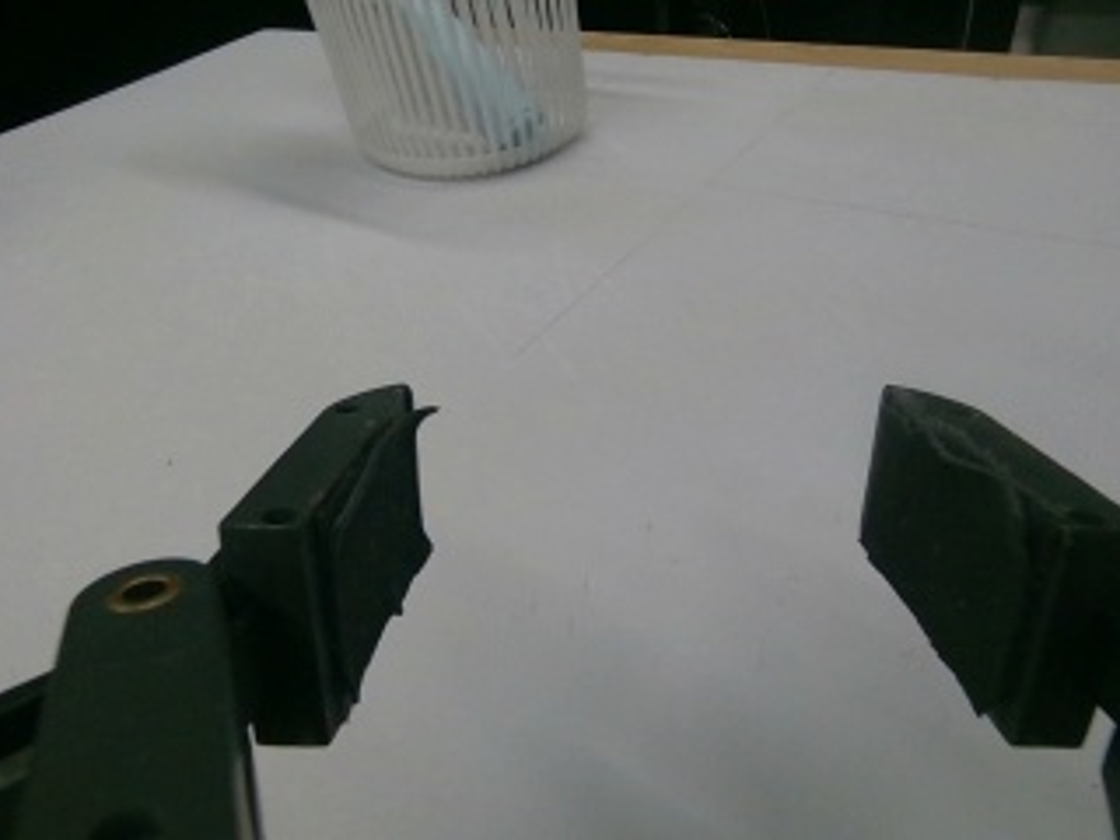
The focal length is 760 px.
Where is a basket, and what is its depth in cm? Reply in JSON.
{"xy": [456, 82], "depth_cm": 32.2}
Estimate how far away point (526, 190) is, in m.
0.339
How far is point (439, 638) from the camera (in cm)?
17.2
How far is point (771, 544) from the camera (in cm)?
18.0
